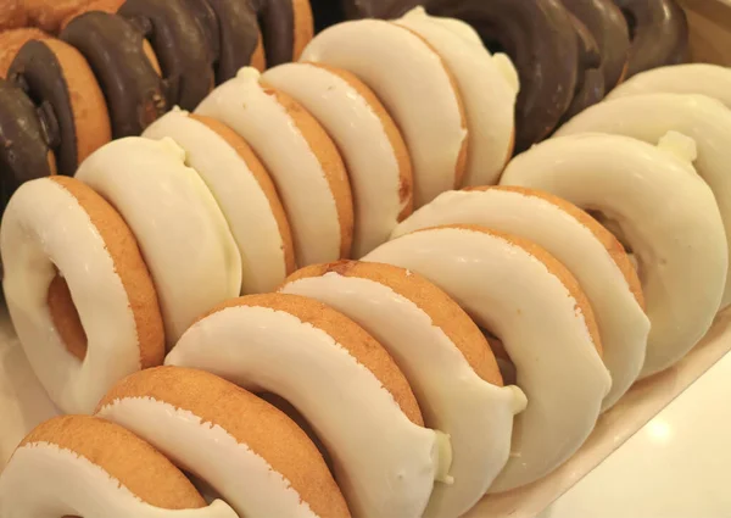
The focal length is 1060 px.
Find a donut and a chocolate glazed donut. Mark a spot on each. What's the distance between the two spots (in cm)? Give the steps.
Donut: at (524, 333), depth ≈ 41.0 cm
Chocolate glazed donut: at (49, 98), depth ≈ 50.1 cm
Gap in the image plane ≈ 23.6 cm
Depth gap = 50.1 − 41.0 = 9.1 cm
Straight-line distance = √(gap in the image plane² + depth gap²) = √(23.6² + 9.1²) = 25.3 cm
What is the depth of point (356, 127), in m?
0.471
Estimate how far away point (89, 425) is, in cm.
37.6
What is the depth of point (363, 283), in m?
0.401
